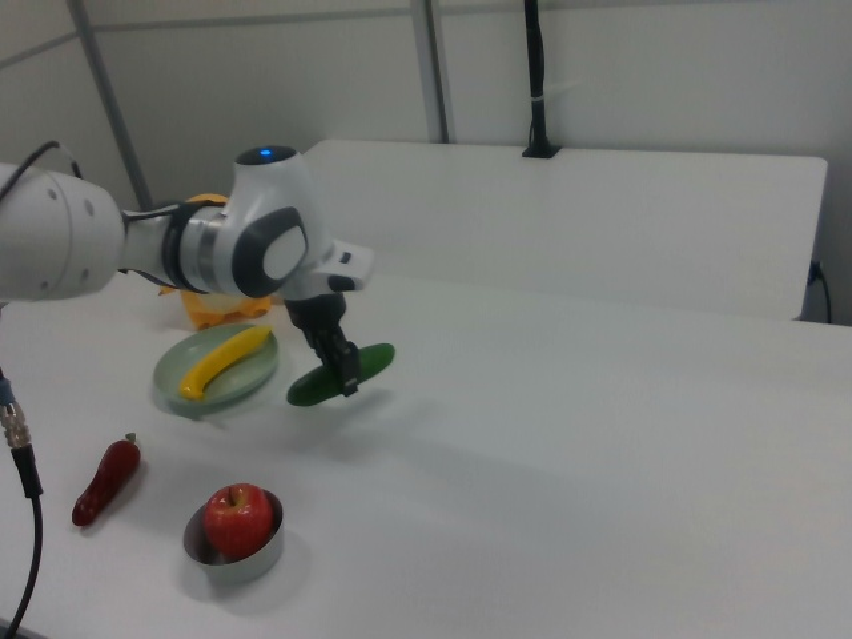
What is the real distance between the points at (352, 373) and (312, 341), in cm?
7.3
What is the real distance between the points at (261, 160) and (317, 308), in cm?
20.0
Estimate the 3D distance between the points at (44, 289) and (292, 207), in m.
0.315
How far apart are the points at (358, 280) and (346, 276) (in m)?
0.015
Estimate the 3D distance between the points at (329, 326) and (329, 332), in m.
0.008
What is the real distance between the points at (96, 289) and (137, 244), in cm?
17.7
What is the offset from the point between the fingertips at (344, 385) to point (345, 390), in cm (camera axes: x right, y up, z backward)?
0.5, -0.4, 3.3
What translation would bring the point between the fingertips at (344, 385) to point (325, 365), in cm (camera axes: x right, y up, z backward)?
-2.5, 2.8, 0.2
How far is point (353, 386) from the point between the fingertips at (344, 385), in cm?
4.2
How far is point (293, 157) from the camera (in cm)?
89.2
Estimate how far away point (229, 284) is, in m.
0.850
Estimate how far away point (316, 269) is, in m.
0.948
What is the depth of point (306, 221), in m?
0.918
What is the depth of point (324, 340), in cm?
103.3
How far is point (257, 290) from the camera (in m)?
0.863
